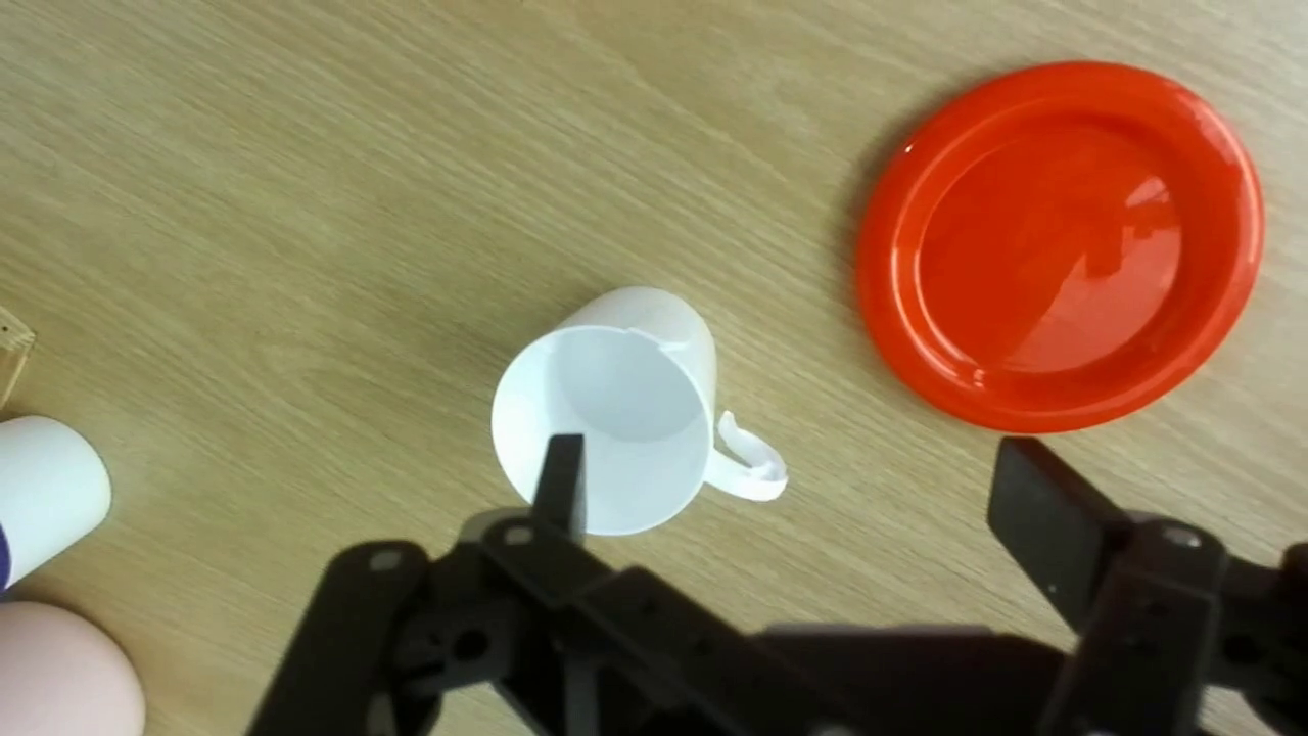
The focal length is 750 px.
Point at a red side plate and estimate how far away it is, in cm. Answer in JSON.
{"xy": [1060, 238], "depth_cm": 27.4}
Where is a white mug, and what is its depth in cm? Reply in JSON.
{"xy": [610, 381], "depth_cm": 31.8}
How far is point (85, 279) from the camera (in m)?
0.348
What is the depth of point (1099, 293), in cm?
27.7
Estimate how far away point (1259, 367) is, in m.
0.280
